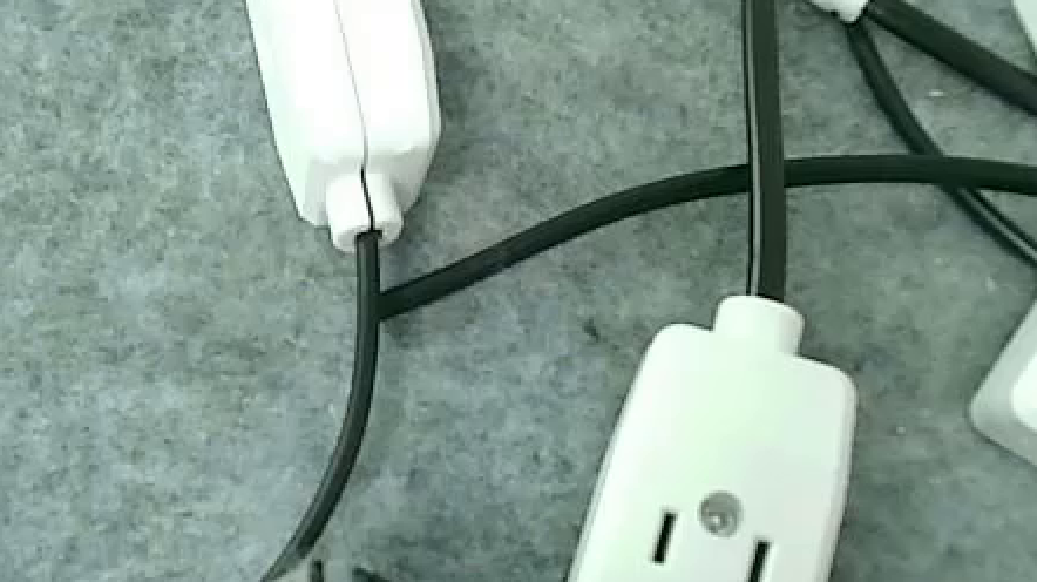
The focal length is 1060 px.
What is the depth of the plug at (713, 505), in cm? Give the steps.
Physical span: about 3.0 cm
Edges: (600, 475), (836, 539)
Span in pixels = sqrt((836 - 600)^2 + (539 - 475)^2) = 245 px
Depth = focal length * physical span / span in pixels = 1060 * 3.0 / 245 = 13.0 cm
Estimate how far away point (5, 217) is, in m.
0.168
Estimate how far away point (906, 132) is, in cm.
17.1
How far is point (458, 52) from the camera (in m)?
0.177
